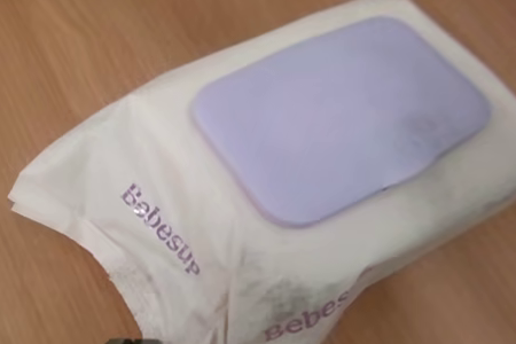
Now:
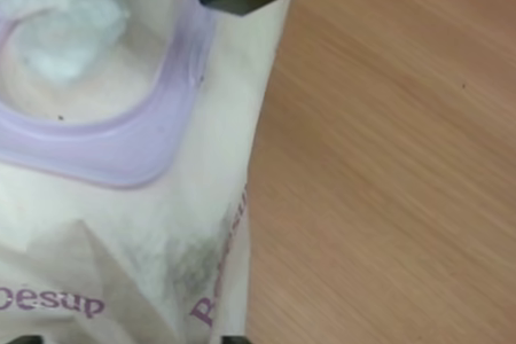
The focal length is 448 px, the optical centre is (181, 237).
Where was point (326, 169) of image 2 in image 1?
[463, 253]
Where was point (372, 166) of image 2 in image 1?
[513, 263]
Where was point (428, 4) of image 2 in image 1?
out of view
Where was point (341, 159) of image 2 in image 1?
[482, 248]
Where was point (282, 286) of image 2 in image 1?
out of view
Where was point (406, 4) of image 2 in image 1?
out of view
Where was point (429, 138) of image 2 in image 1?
out of view
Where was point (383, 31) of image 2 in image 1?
out of view
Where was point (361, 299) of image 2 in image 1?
out of view
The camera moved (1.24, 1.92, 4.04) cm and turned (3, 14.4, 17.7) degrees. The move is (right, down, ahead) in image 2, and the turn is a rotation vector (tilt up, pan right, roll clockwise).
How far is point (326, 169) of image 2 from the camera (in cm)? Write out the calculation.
Same point in image 1: (463, 253)
Lens distortion: small
With the camera's turn undone = (463, 253) rotated by (-3, -14.4, -17.7) degrees = (322, 212)
Shift in y = 212 - 169 = 43 px
Pixels from centre = 212 - 237 = -25 px
Depth = (focal length * move down - pixels from centre * move ahead) / shift = (448 * 1.92 - (-25) * 4.04) / 43 = (860.16 - (-101)) / 43 = 961.16 / 43 = 22.4 cm
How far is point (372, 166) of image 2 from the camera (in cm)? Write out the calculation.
Same point in image 1: (513, 263)
Lens distortion: small
With the camera's turn undone = (513, 263) rotated by (-3, -14.4, -17.7) degrees = (361, 208)
Shift in y = 208 - 166 = 42 px
Pixels from centre = 208 - 237 = -29 px
Depth = (focal length * move down - pixels from centre * move ahead) / shift = (448 * 1.92 - (-29) * 4.04) / 42 = (860.16 - (-117.16)) / 42 = 977.32 / 42 = 23.3 cm
